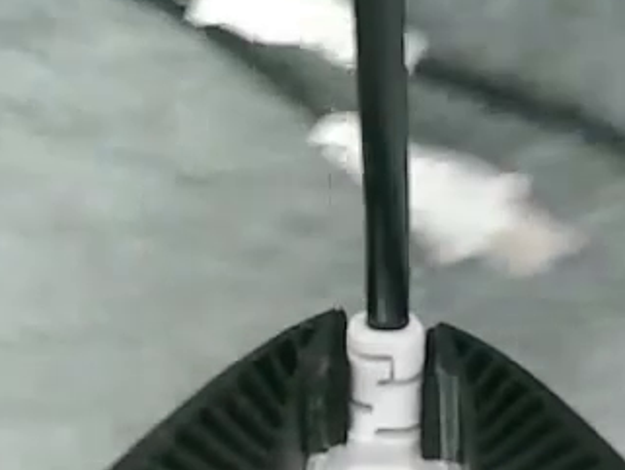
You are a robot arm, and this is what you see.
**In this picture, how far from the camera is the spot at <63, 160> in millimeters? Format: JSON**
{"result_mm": 204}

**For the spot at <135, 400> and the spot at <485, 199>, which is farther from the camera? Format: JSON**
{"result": "spot at <135, 400>"}

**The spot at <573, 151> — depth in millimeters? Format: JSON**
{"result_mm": 182}

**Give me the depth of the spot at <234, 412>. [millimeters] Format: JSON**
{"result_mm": 107}

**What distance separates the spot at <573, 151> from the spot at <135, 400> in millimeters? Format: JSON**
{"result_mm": 127}

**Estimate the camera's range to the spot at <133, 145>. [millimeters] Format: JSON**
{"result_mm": 199}

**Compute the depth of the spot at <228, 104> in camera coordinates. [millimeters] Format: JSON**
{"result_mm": 191}

